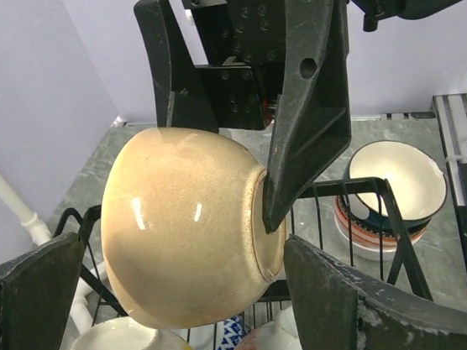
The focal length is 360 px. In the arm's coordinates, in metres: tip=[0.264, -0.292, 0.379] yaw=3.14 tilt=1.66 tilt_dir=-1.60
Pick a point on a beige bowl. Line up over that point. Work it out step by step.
Beige bowl: pixel (193, 255)
Where the gripper would land: (190, 257)
Gap right in the picture ≈ 0.001 m
Gap up in the picture ≈ 0.001 m
Picture right, in the arm's axes = (cos(yaw), sin(yaw)) = (cos(3.14), sin(3.14)) = (-1.000, 0.002)
Picture up, in the arm's axes = (-sin(yaw), cos(yaw)) = (-0.002, -1.000)
Move = gap right · picture right + gap up · picture up = 0.001 · (-1.000, 0.002) + 0.001 · (-0.002, -1.000) = (-0.001, -0.001) m
New position = tip + move = (0.264, -0.292) + (-0.001, -0.001) = (0.263, -0.293) m
Length of the move = √((-0.001)² + (-0.001)²) = 0.001 m
Lined up already (within 0.02 m)? 0.001 < 0.02, so yes
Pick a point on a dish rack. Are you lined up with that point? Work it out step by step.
Dish rack: pixel (275, 300)
Where the gripper would land: (190, 257)
Gap right in the picture ≈ 0.017 m
Gap up in the picture ≈ 0.153 m (as if seen from straight overhead; perspective puts the point's pixel below the landing spot)
Picture right, in the arm's axes = (cos(yaw), sin(yaw)) = (cos(3.14), sin(3.14)) = (-1.000, 0.002)
Picture up, in the arm's axes = (-sin(yaw), cos(yaw)) = (-0.002, -1.000)
Move = gap right · picture right + gap up · picture up = 0.017 · (-1.000, 0.002) + 0.153 · (-0.002, -1.000) = (-0.017, -0.153) m
New position = tip + move = (0.264, -0.292) + (-0.017, -0.153) = (0.247, -0.445) m
Length of the move = √((-0.017)² + (-0.153)²) = 0.154 m
Lined up (within 0.02 m)? 0.154 ≥ 0.02, so no
